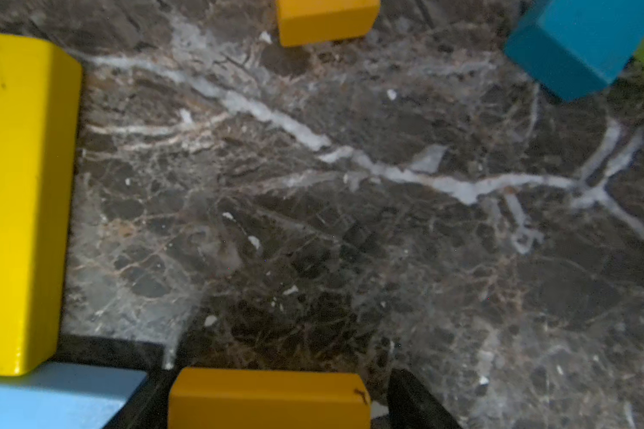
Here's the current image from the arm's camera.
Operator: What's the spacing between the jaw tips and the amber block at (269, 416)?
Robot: 1.5 centimetres
